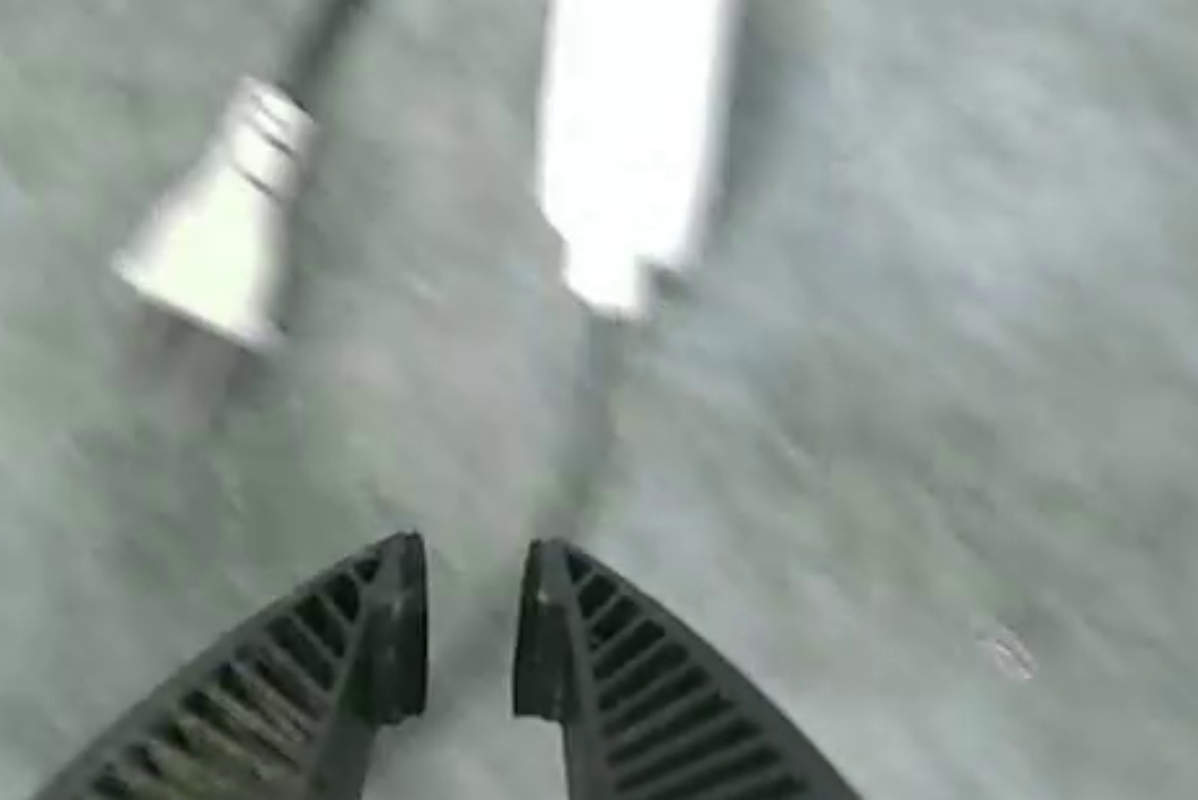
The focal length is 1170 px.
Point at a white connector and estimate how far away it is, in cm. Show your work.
Pixel: (645, 1)
Endpoints: (545, 82), (728, 103)
Span in pixels = √((728 - 545)² + (103 - 82)²) = 184 px
Real span ≈ 2.9 cm
Distance from the camera = focal length · real span / span in pixels = 1170 · 2.9 / 184 = 18.4 cm
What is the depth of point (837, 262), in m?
0.185
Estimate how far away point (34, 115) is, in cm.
22.1
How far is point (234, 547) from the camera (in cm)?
20.5
